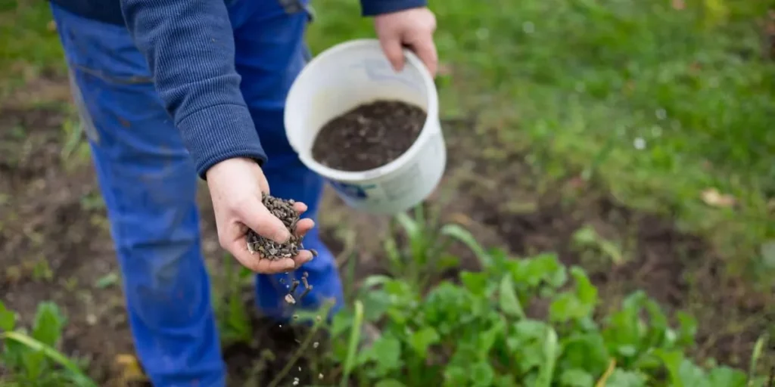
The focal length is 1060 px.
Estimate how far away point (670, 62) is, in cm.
207.7
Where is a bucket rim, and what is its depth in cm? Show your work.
Location: (404, 156)
Edge pixels: (314, 170), (424, 63)
Size in the image = sqrt((424 - 314)^2 + (170 - 63)^2) = 153 px
Physical size ≈ 18.4 cm
Distance from the camera = focal length * physical size / size in the image = 1060 * 18.4 / 153 = 127.5 cm
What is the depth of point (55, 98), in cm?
198.2
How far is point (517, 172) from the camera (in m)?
1.848
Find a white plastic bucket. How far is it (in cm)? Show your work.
Location: (356, 89)
Edge pixels: (322, 54), (419, 202)
Size in the image = sqrt((419 - 322)^2 + (202 - 54)^2) = 177 px
Physical size ≈ 22.7 cm
Distance from the camera = focal length * physical size / size in the image = 1060 * 22.7 / 177 = 135.9 cm
